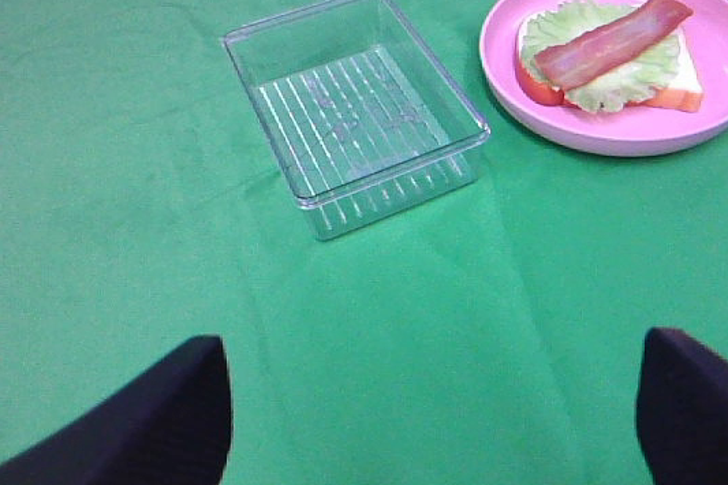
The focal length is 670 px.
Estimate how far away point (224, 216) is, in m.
0.462
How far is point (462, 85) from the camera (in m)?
0.536
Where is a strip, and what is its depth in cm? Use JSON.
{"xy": [603, 48], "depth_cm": 50.7}
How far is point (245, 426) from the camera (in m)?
0.369
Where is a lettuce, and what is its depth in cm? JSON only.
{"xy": [635, 81], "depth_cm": 49.4}
